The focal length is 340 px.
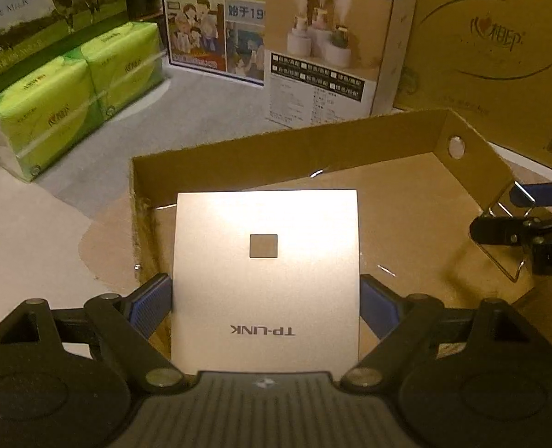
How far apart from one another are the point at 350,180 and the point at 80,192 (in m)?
0.280

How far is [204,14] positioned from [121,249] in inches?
13.77

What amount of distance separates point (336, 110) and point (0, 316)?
1.273 feet

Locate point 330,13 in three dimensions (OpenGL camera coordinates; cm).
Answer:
(5.3, 19.5, -27.5)

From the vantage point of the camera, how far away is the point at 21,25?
261mm

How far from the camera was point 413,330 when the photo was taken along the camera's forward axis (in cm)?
8.0

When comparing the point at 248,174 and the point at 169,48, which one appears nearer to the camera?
the point at 248,174

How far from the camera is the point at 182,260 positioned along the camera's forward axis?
0.468ft

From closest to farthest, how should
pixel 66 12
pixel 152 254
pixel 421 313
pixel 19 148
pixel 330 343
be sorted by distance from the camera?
pixel 421 313 → pixel 330 343 → pixel 152 254 → pixel 19 148 → pixel 66 12

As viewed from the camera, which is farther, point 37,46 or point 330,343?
point 37,46

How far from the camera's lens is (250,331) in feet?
0.442

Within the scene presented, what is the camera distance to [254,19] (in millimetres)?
393

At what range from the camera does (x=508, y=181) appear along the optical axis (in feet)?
0.922

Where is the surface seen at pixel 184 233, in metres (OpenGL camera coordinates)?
(-0.040, -0.004, -0.146)

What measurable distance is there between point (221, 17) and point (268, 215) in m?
0.391

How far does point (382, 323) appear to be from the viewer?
0.371ft

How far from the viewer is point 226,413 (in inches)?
2.14

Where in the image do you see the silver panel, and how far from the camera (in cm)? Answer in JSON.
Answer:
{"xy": [266, 272], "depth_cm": 14.1}
